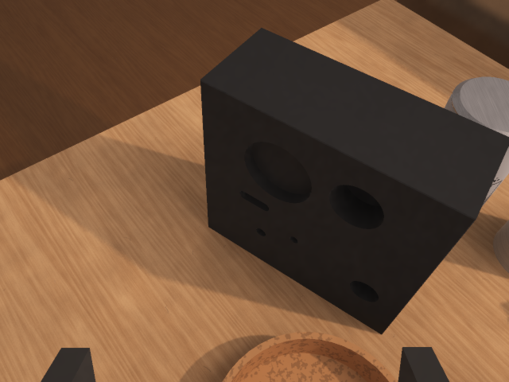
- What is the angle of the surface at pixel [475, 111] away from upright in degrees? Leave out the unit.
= 90
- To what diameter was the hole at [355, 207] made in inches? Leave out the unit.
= 1.3
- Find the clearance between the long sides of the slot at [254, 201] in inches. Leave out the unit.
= 0.3
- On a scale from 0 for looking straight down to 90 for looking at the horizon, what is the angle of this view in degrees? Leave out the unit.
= 37
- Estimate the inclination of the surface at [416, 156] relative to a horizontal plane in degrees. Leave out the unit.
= 0
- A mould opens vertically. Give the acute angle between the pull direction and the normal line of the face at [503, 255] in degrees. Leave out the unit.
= 90
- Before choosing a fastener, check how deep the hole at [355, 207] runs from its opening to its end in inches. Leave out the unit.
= 0.8
